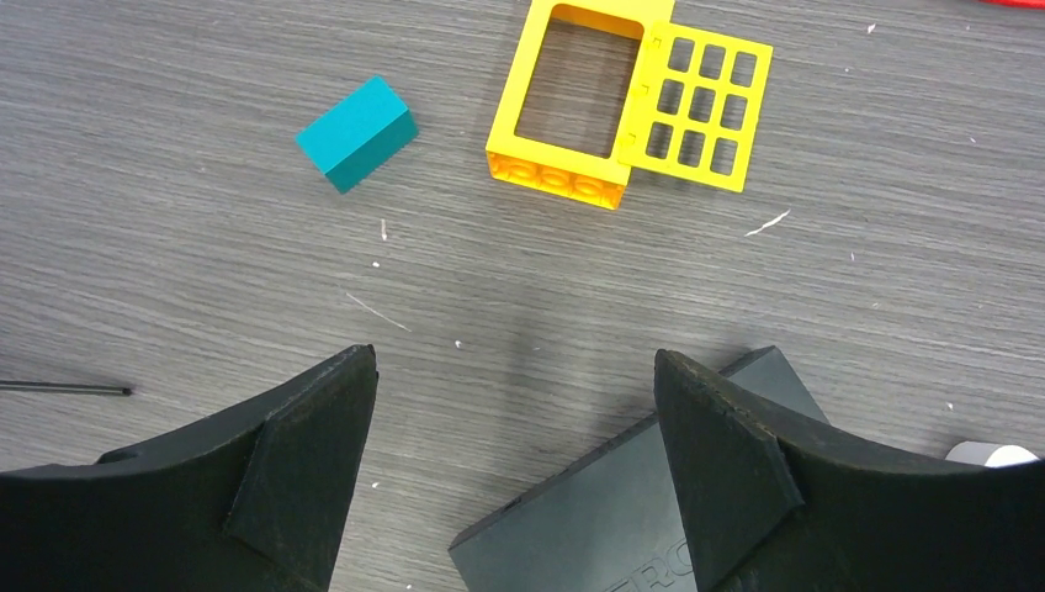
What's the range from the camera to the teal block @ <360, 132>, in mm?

About 243 millimetres

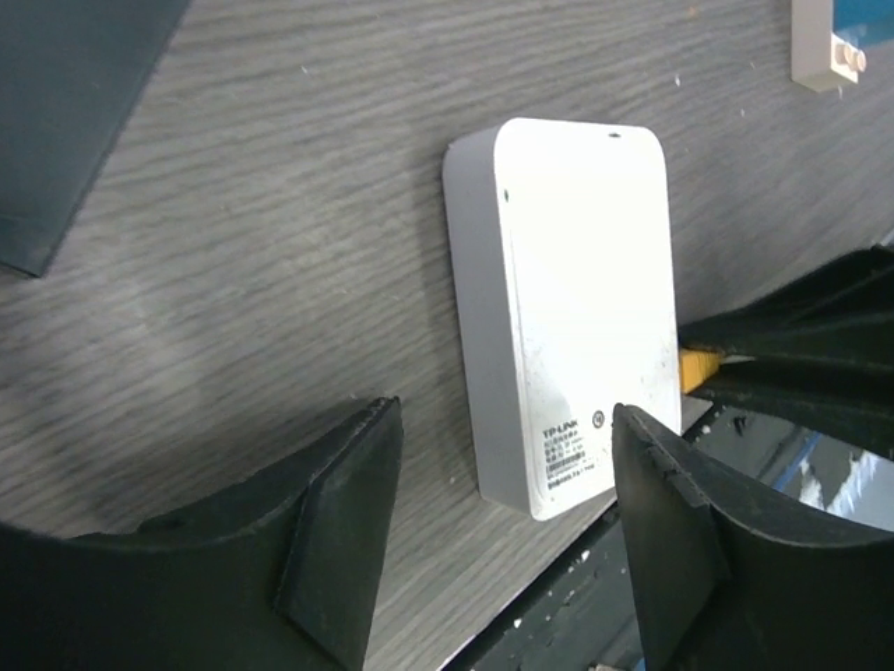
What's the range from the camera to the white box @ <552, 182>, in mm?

About 153 millimetres

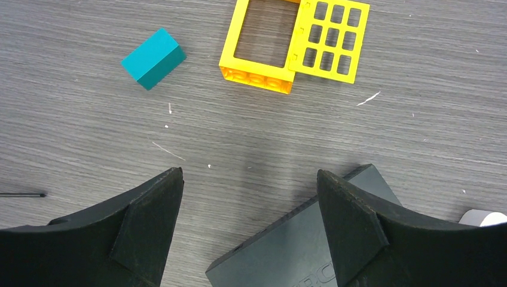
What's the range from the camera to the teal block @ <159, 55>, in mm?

About 226 millimetres

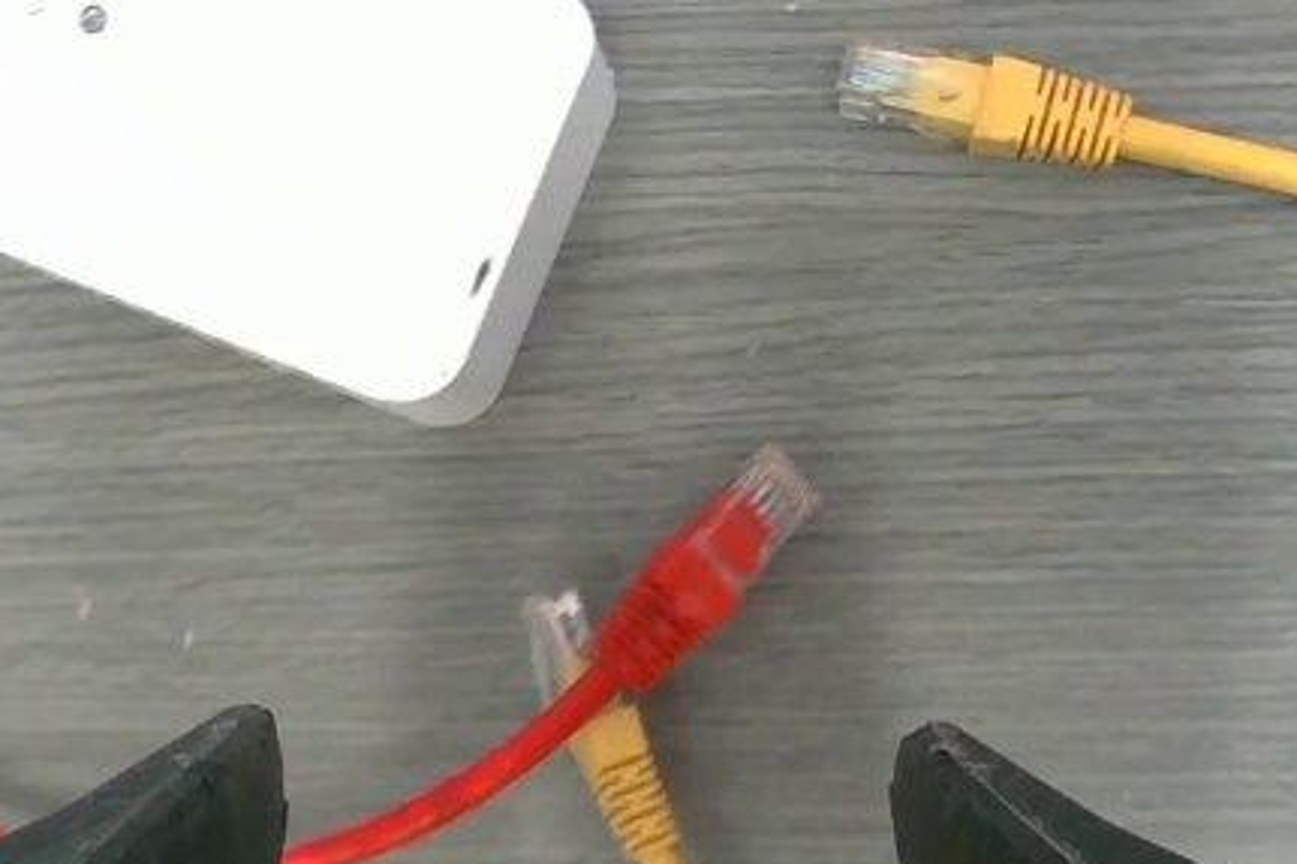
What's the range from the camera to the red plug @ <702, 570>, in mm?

About 197 millimetres

